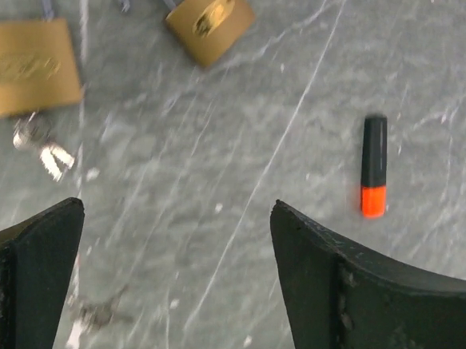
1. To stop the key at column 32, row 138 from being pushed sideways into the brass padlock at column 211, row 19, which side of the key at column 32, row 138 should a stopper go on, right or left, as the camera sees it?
Right.
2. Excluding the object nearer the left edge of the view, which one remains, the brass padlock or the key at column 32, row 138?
The brass padlock.
